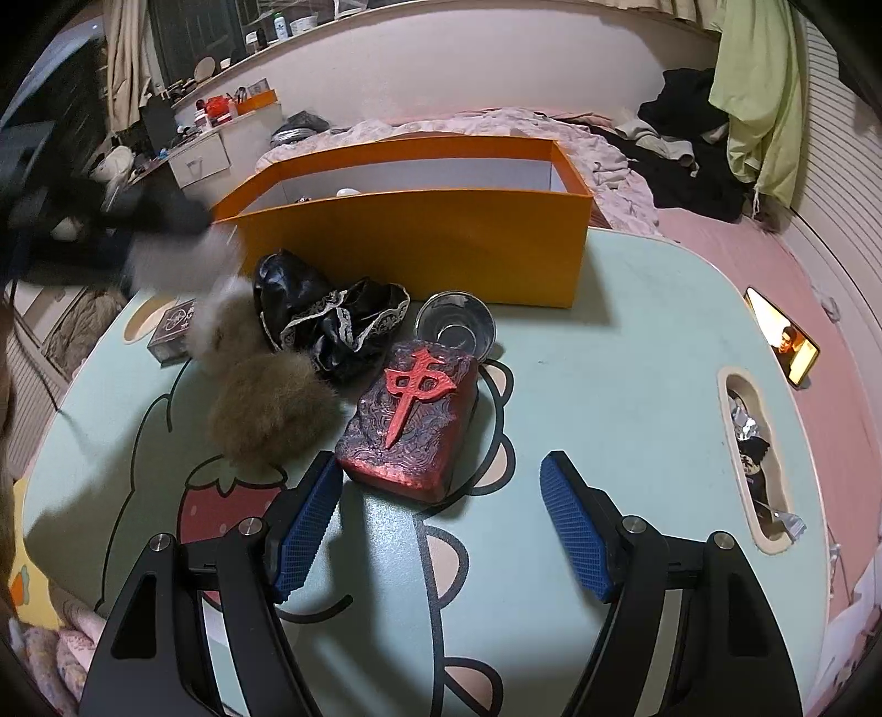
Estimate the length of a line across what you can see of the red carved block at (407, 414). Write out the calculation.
Actual span ≈ 4.0 cm
Edge pixels: (359, 399), (464, 433)
Span in pixels = √((464 − 359)² + (433 − 399)²) = 110 px
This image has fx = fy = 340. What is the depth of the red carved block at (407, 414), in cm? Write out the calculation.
Depth = focal length × actual span / span in pixels = 340 × 4.0 / 110 = 12.4 cm
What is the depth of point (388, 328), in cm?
15.8
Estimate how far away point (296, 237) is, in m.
0.153
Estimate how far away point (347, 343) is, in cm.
14.1
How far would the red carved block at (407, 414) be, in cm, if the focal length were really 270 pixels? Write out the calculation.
Depth = focal length × actual span / span in pixels = 270 × 4.0 / 110 = 9.8 cm
